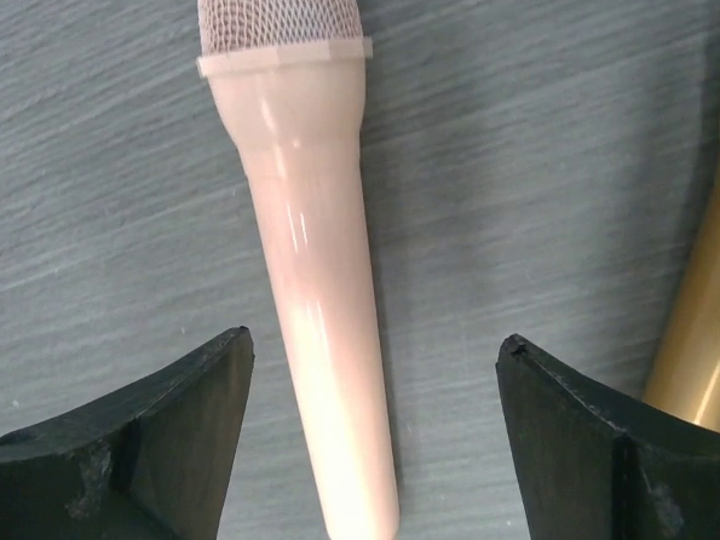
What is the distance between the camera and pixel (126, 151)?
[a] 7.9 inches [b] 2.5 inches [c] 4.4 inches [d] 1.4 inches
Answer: a
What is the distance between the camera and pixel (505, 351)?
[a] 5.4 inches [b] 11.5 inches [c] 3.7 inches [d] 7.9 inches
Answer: a
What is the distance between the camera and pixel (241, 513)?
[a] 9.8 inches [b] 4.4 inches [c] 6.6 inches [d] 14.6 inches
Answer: a
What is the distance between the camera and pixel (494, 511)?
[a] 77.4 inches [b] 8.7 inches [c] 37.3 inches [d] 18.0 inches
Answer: b
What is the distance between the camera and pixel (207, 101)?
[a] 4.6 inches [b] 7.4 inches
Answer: b
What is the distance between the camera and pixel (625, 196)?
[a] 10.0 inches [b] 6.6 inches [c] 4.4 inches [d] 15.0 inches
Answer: b
